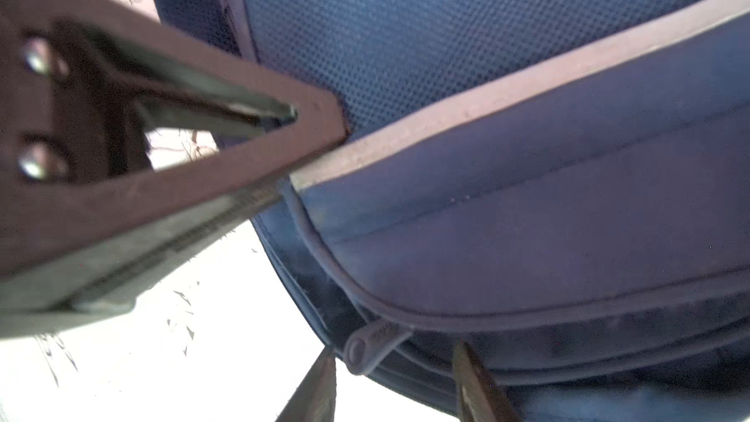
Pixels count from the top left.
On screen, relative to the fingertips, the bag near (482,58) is higher.
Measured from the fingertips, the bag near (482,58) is 9 cm away.
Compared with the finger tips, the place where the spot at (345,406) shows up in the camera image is lower.
